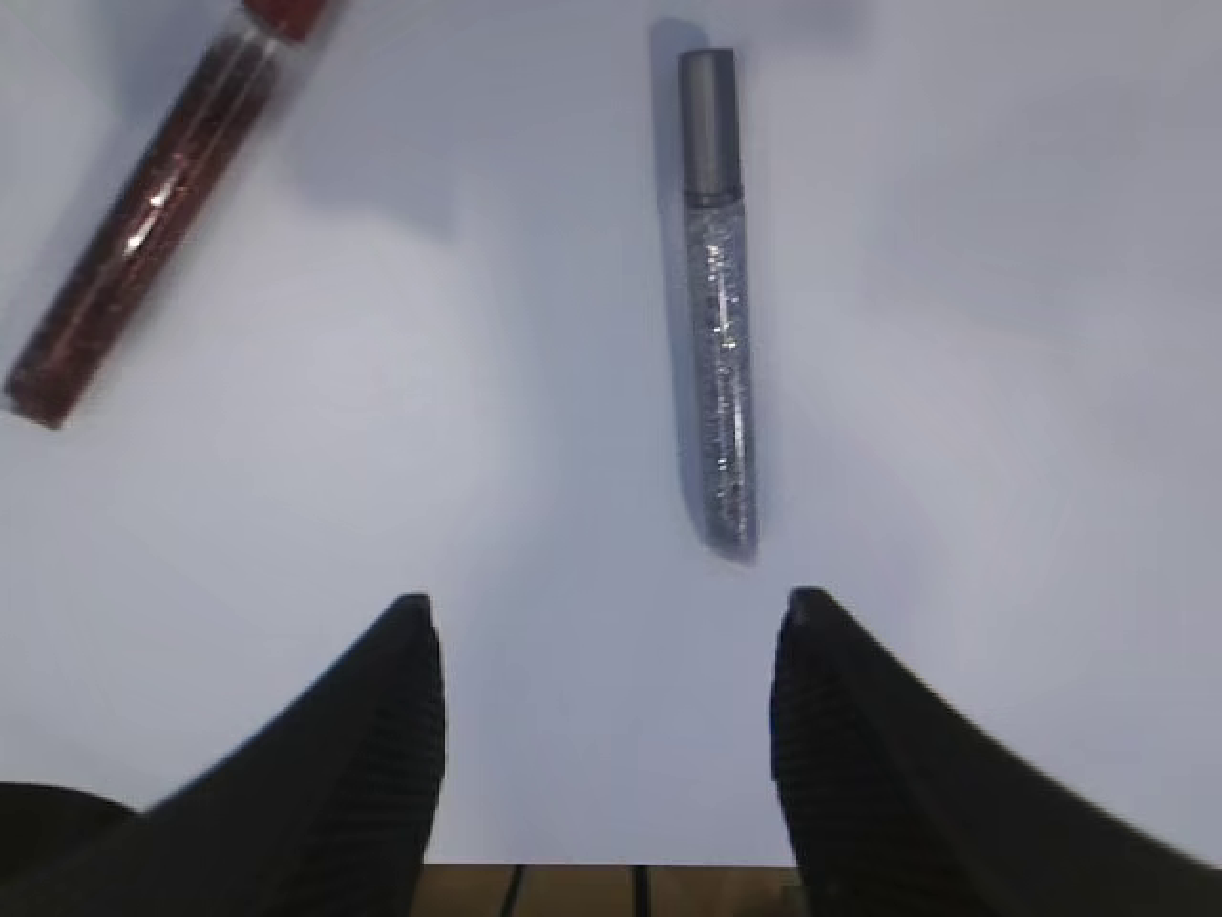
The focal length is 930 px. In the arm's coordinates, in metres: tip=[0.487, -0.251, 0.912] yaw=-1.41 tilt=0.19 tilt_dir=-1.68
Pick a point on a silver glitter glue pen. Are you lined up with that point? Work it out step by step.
Silver glitter glue pen: at (716, 295)
Where the gripper would land: (506, 304)
Offset right in the image ≈ 0.049 m
Offset up in the image ≈ 0.003 m
Image right, in the arm's axes = (cos(yaw), sin(yaw)) = (cos(-1.41), sin(-1.41)) = (0.160, -0.987)
Image up, in the arm's axes = (-sin(yaw), cos(yaw)) = (0.987, 0.160)
Move = offset right × image right + offset up × image up = 0.049 × (0.160, -0.987) + 0.003 × (0.987, 0.160) = (0.011, -0.048) m
Goal = tip + move = (0.487, -0.251) + (0.011, -0.048) = (0.498, -0.299) m
Distance to move = √(0.011² + (-0.048)²) = 0.049 m
Lined up (within 0.02 m)? 0.049 ≥ 0.02, so no
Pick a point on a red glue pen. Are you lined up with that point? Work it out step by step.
Red glue pen: at (155, 213)
Where the gripper would land: (506, 304)
Offset right in the image ≈ -0.070 m
Offset up in the image ≈ 0.028 m
Image right, in the arm's axes = (cos(yaw), sin(yaw)) = (cos(-1.41), sin(-1.41)) = (0.160, -0.987)
Image up, in the arm's axes = (-sin(yaw), cos(yaw)) = (0.987, 0.160)
Move = offset right × image right + offset up × image up = -0.070 × (0.160, -0.987) + 0.028 × (0.987, 0.160) = (0.016, 0.074) m
Goal = tip + move = (0.487, -0.251) + (0.016, 0.074) = (0.503, -0.177) m
Distance to move = √(0.016² + 0.074²) = 0.076 m
Lined up (within 0.02 m)? 0.076 ≥ 0.02, so no
